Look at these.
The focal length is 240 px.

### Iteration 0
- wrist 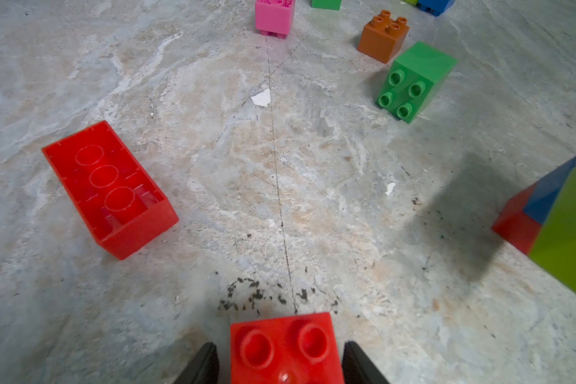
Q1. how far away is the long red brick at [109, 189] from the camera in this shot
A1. approximately 0.113 metres


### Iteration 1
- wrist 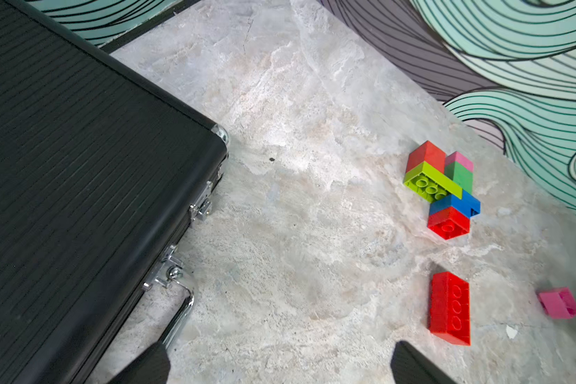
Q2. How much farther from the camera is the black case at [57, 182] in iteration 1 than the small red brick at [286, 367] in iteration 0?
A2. 0.066 metres


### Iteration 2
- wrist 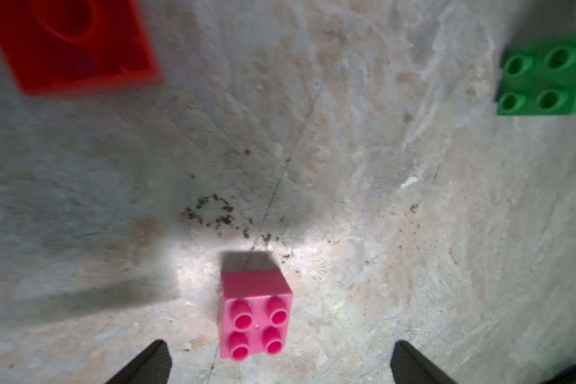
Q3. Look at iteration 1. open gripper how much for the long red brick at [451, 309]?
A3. approximately 0.044 metres

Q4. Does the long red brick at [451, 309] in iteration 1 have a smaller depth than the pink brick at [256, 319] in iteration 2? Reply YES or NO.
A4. NO

